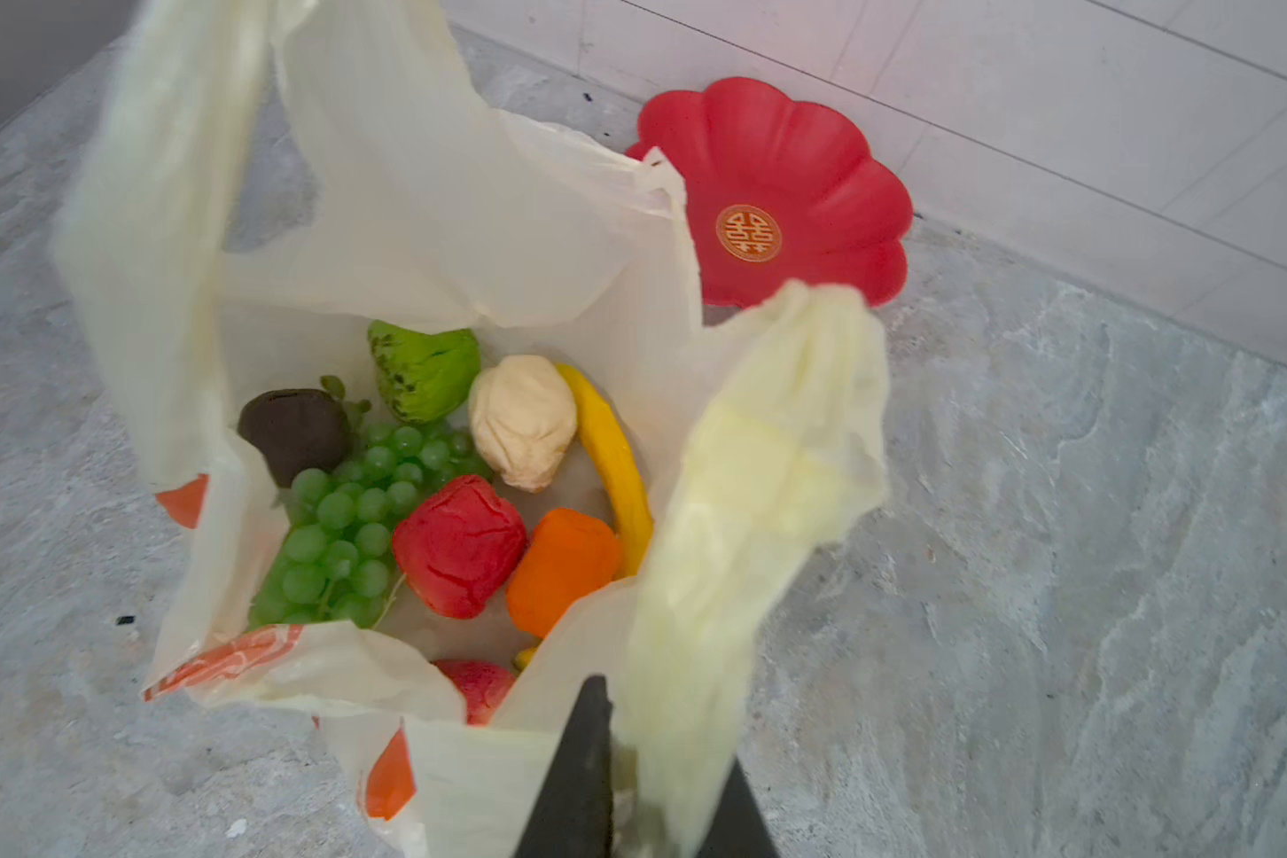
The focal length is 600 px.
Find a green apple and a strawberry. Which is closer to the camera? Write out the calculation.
Green apple: at (424, 370), depth ≈ 36.5 cm
Strawberry: at (484, 683), depth ≈ 32.7 cm
Compare the depths: 32.7 < 36.5
Answer: strawberry
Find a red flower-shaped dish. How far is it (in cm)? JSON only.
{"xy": [792, 183], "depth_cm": 55.9}
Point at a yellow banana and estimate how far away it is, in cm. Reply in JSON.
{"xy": [611, 457], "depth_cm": 39.8}
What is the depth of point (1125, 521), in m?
0.47
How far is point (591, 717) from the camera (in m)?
0.08
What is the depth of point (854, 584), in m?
0.41
